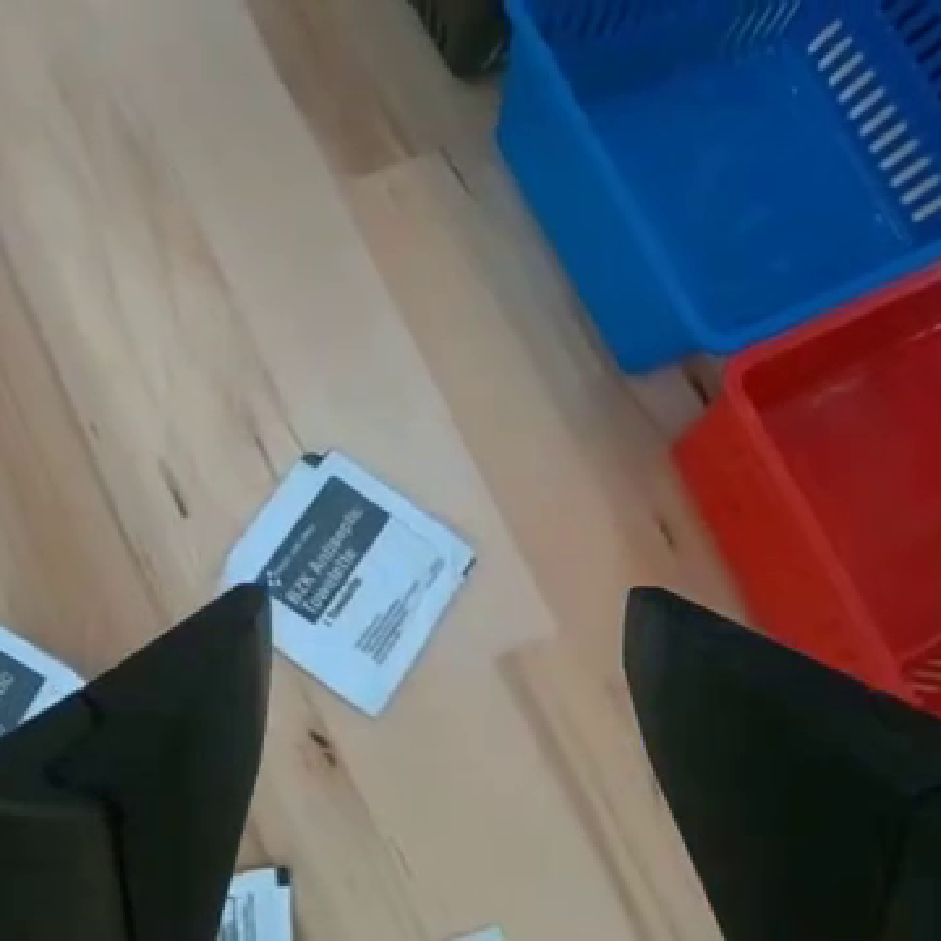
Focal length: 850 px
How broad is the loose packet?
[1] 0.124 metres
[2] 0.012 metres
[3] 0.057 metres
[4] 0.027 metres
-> [3] 0.057 metres
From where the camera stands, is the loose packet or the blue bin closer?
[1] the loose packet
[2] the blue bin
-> [1] the loose packet
